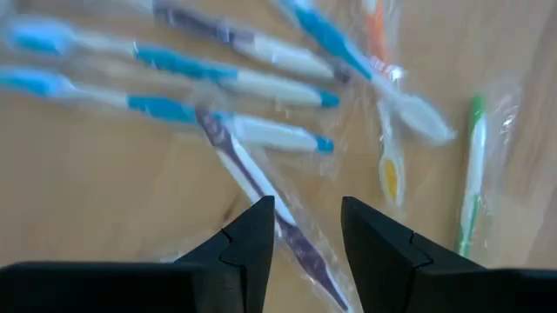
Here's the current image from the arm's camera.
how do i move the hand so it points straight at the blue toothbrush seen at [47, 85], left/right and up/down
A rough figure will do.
136 mm to the left, then 42 mm up

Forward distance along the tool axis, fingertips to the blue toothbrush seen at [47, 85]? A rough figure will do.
57 mm

